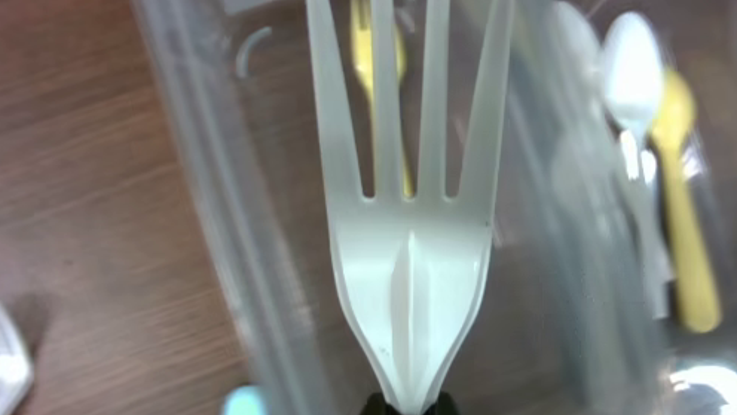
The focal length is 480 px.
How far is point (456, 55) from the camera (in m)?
0.27
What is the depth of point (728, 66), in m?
0.30
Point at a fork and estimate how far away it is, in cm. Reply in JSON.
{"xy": [0, 377], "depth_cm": 23.4}
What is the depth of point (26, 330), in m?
0.24
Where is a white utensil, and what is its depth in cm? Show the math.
Location: (633, 70)
Edge pixels: (630, 12), (641, 265)
Apparent size = sqrt((641 - 630)**2 + (265 - 12)**2) = 253 px
True size ~ 14.1 cm
Distance from the camera = focal length * true size / apparent size = 480 * 14.1 / 253 = 26.8 cm
